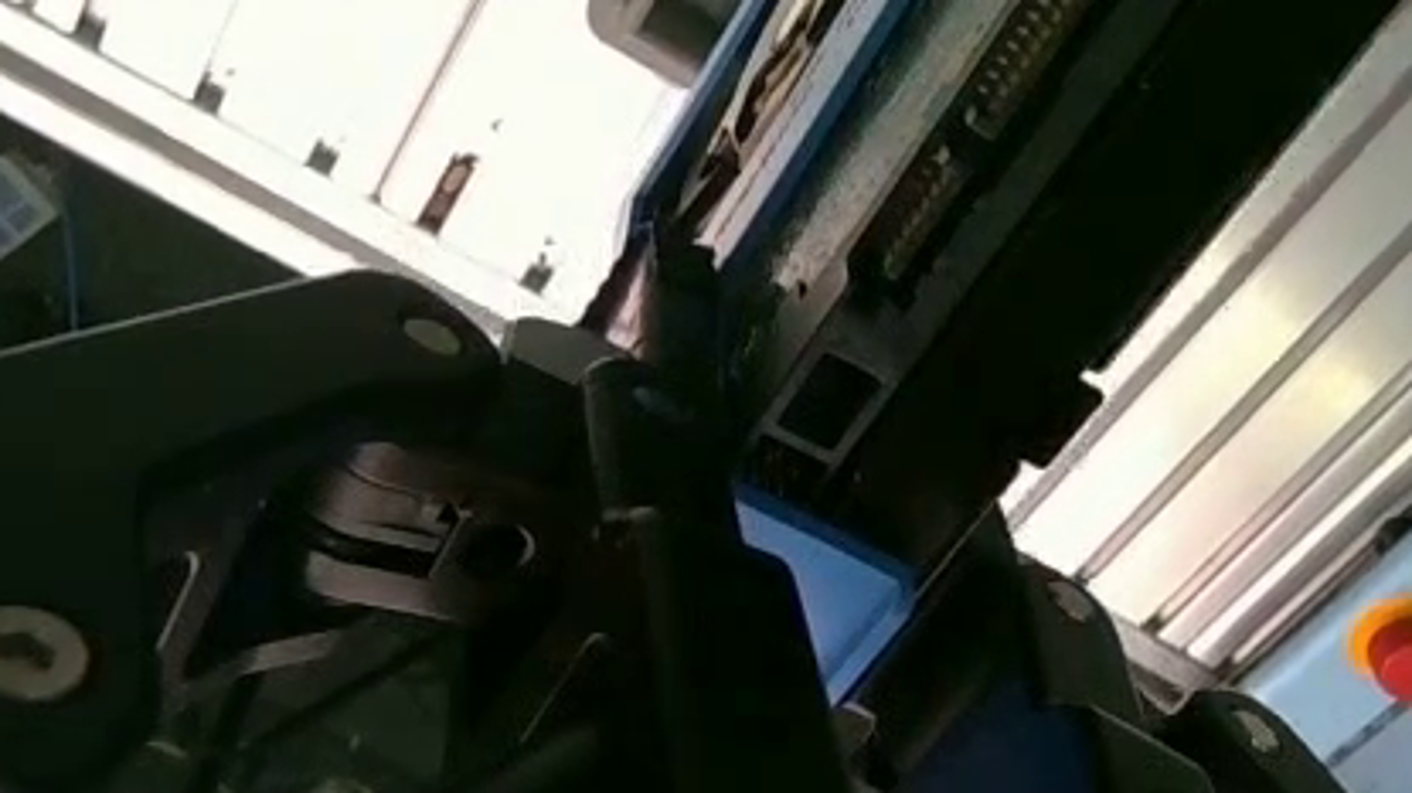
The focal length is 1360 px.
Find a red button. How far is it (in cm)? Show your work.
Pixel: (1410, 648)
Endpoints: (1405, 597), (1405, 702)
Size in the image = 702 - 597 = 105 px
Actual size ≈ 3.8 cm
Depth = focal length * actual size / size in the image = 1360 * 3.8 / 105 = 49.2 cm
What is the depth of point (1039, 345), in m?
0.120
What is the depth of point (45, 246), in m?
1.338
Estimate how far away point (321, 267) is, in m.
0.465
